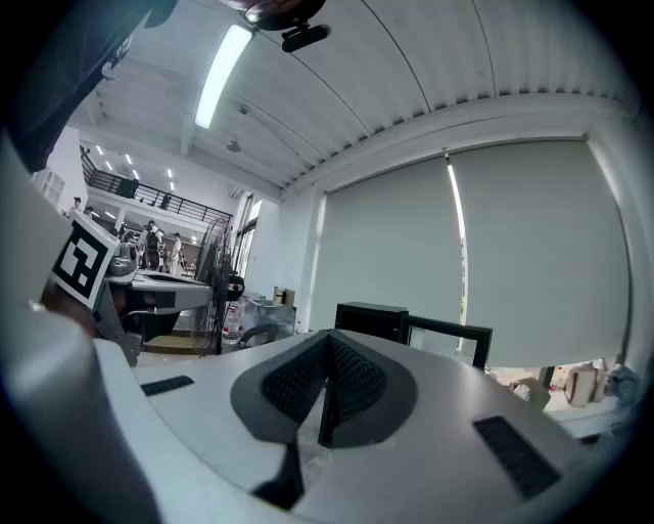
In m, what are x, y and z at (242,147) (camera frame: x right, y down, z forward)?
(-1.452, -1.819, 2.047)

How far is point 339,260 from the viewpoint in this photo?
206.4 cm

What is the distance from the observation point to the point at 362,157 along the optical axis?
1843mm

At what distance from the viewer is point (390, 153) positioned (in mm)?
1618

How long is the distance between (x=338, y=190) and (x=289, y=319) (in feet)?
6.894

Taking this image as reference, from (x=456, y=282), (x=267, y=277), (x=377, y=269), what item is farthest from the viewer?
(x=267, y=277)

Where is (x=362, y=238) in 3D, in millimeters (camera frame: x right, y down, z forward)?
(407, -223, 1881)

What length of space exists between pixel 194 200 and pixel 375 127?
8144 millimetres

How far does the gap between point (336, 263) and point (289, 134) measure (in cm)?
197.1

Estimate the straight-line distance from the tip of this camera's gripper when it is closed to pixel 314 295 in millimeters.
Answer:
2233

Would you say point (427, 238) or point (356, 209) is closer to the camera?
point (427, 238)

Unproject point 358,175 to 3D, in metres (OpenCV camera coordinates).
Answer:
(0.414, -1.179, 2.059)

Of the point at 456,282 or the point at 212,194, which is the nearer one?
the point at 456,282

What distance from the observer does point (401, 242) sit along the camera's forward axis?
152.1 centimetres

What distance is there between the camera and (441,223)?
1256 mm

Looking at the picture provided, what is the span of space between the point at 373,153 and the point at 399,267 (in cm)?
148.4

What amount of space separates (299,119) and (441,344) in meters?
2.515

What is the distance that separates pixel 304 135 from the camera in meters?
1.827

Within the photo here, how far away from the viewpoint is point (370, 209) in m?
1.881

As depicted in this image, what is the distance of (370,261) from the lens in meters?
1.734

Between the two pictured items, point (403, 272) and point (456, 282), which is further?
point (403, 272)

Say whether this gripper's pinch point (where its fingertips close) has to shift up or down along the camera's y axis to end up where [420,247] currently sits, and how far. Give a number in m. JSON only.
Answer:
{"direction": "up", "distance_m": 0.147}

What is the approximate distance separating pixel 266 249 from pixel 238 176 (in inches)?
64.95

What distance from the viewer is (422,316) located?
1.218m

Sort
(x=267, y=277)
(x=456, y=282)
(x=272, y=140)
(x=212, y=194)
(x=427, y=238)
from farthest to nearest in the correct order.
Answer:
(x=212, y=194) > (x=267, y=277) > (x=272, y=140) > (x=427, y=238) > (x=456, y=282)

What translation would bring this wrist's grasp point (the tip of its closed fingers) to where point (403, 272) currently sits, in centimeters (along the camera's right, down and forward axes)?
(74.0, 10.6, 133.5)

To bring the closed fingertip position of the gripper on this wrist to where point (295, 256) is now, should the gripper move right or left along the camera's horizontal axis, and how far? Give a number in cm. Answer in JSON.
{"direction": "left", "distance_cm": 53.5}
